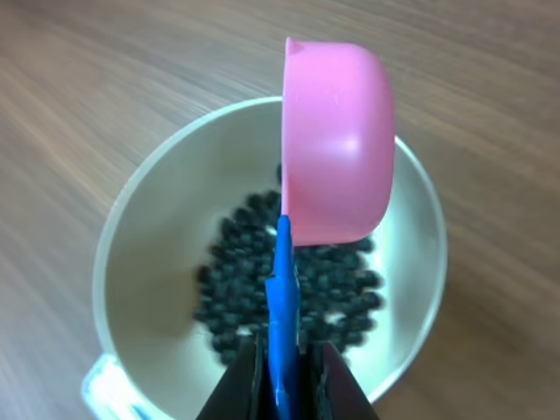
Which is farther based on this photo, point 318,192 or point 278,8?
point 278,8

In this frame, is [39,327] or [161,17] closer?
[39,327]

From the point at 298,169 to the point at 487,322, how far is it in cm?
18.7

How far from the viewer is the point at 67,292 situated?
346mm

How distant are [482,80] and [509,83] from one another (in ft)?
0.063

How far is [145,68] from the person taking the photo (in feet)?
1.412

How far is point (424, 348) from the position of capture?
9.93 inches

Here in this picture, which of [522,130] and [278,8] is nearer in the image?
[522,130]

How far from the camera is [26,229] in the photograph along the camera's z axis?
1.268 feet

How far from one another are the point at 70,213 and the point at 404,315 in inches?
12.02

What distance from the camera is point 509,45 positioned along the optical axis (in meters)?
0.321

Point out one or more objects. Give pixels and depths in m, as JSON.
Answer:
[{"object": "small pink plastic scoop cup", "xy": [335, 145], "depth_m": 0.124}]

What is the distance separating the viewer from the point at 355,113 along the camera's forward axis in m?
0.124

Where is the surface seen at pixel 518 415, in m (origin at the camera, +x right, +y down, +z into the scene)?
(0.130, 0.112, 0.225)

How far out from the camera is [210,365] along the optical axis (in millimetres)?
236

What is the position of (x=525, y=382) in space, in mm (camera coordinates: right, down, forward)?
(137, 96, 231)

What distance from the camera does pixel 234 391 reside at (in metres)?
0.069

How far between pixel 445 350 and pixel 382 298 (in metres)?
0.058
